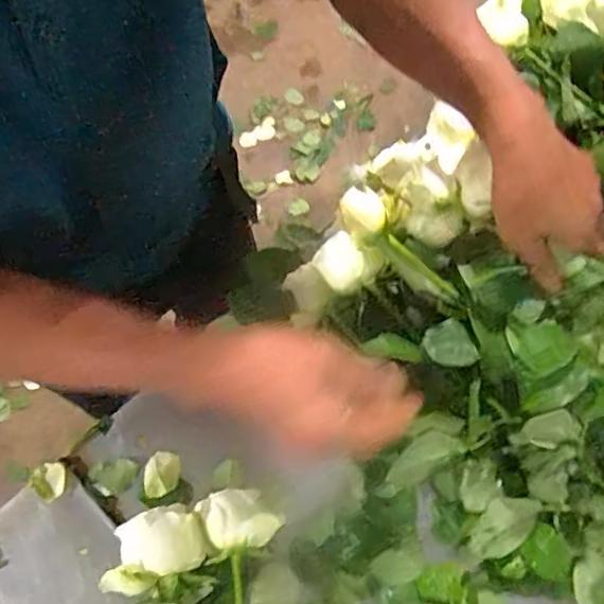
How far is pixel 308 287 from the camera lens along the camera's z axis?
549mm

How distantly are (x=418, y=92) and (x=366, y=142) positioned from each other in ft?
0.57

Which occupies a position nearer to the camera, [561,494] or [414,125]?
[561,494]

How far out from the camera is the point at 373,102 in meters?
1.48

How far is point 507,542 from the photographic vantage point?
1.591 feet

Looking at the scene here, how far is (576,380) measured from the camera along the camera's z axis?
1.492ft

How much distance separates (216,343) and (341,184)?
3.412ft

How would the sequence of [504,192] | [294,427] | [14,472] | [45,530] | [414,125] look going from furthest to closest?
1. [414,125]
2. [14,472]
3. [45,530]
4. [504,192]
5. [294,427]

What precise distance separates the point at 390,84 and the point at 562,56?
99.1 cm

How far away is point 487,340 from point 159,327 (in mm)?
245

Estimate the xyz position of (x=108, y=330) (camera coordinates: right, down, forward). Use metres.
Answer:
(-0.129, 0.019, 0.417)

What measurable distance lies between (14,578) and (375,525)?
292 millimetres

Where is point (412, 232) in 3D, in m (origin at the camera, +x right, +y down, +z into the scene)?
(0.093, -0.059, 0.526)

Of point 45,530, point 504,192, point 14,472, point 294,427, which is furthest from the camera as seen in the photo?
point 14,472

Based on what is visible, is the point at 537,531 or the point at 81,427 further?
the point at 81,427

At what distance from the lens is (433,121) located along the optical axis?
56.2 centimetres

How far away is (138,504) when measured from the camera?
1.683 ft

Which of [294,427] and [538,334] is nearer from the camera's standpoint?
[294,427]

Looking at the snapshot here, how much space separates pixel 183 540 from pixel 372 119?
1.18 metres

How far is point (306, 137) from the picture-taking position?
1453 millimetres

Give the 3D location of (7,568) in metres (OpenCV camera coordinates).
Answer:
(-0.235, 0.213, 0.498)

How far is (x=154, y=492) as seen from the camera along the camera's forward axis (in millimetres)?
515

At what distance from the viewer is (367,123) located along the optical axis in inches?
57.28
